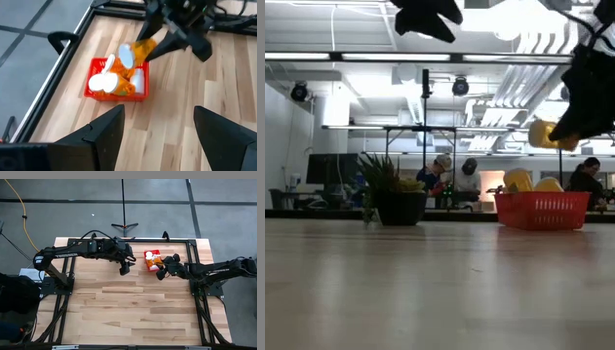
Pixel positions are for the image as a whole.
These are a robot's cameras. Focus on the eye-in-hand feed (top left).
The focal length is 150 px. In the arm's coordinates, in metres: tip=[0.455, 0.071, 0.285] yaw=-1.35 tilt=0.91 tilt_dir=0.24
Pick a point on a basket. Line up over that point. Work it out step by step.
Basket: at (116, 98)
Going straight down, the gripper lands at: (155, 161)
Error right in the image ≈ -0.093 m
Error up in the image ≈ 0.141 m
Image right, in the arm's axes = (cos(yaw), sin(yaw)) = (cos(-1.35), sin(-1.35)) = (0.219, -0.976)
Image up, in the arm's axes = (-sin(yaw), cos(yaw)) = (0.976, 0.219)
Move = error right × image right + error up × image up = -0.093 × (0.219, -0.976) + 0.141 × (0.976, 0.219) = (0.117, 0.122) m
New position = tip + move = (0.455, 0.071) + (0.117, 0.122) = (0.572, 0.193) m
Distance to move = √(0.117² + 0.122²) = 0.169 m
Already lined up (within 0.02 m)? 0.169 ≥ 0.02, so no
